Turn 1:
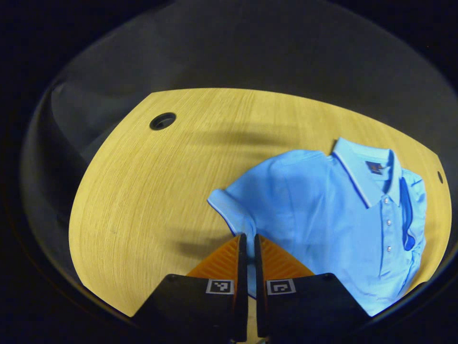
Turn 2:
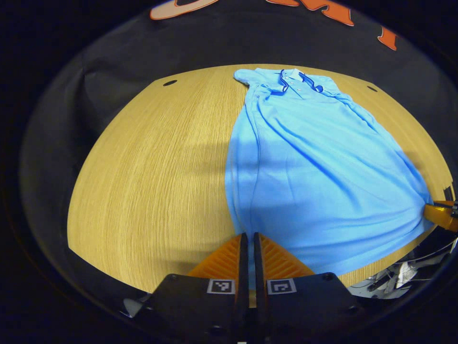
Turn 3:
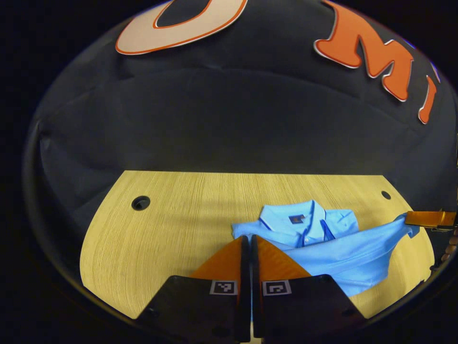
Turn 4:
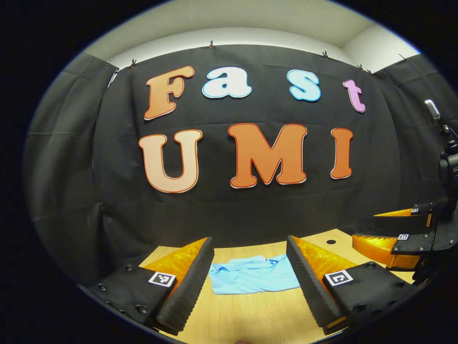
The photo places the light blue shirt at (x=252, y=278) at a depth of 45 cm.
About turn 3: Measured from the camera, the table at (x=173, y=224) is 30 cm away.
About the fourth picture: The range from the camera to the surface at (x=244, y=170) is 67 cm.
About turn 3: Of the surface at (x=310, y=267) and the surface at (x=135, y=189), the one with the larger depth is the surface at (x=135, y=189).
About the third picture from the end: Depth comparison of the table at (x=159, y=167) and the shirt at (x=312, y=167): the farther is the table.
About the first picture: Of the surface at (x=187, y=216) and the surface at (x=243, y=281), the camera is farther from the surface at (x=187, y=216).
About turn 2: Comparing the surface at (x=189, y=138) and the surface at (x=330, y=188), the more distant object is the surface at (x=189, y=138).
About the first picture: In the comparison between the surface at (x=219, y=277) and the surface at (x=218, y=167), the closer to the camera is the surface at (x=219, y=277).
